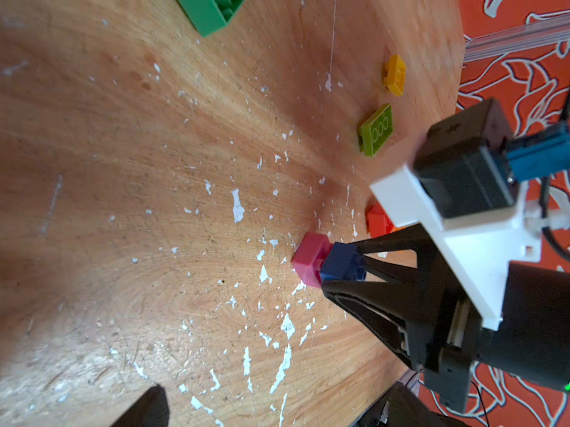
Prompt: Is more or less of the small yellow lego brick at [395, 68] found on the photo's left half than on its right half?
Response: Less

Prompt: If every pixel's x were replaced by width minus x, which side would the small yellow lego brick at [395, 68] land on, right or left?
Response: Left

